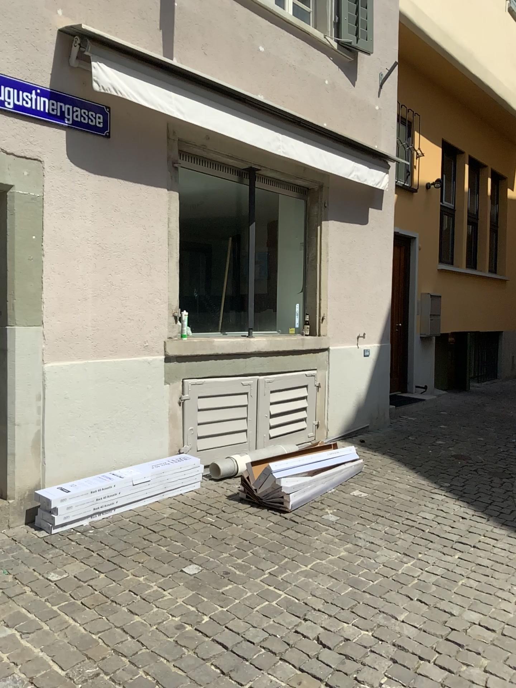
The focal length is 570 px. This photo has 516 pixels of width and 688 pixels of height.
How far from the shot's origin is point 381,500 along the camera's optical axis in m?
4.23

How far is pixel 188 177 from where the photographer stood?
4.80 metres

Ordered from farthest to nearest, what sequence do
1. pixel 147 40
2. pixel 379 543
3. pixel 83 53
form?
pixel 147 40, pixel 83 53, pixel 379 543

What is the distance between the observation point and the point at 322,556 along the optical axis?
3.31m

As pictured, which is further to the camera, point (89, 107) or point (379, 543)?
point (89, 107)

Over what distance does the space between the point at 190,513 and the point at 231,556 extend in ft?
2.28

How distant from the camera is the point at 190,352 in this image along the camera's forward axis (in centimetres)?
462

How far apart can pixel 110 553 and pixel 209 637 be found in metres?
0.96

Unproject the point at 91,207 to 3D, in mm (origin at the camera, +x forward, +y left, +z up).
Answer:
(3883, 1135, 914)

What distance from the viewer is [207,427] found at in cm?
482

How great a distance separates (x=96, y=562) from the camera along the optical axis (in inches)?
123

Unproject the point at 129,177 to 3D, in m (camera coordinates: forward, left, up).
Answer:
(4.10, 0.93, 1.18)

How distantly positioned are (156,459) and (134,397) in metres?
0.51

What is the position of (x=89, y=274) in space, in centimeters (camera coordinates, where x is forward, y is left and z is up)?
(389, 116, 46)

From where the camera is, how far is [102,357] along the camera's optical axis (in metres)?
4.00

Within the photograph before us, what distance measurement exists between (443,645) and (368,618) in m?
0.35

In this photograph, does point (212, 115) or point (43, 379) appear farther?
point (212, 115)

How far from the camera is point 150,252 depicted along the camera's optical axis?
167 inches

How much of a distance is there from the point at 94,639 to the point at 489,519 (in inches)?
109

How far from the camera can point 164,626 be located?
2.56 metres

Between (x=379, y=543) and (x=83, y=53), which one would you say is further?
(x=83, y=53)

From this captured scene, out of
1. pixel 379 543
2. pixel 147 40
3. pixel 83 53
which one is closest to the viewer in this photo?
pixel 379 543

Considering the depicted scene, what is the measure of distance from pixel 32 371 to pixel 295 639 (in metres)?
2.24
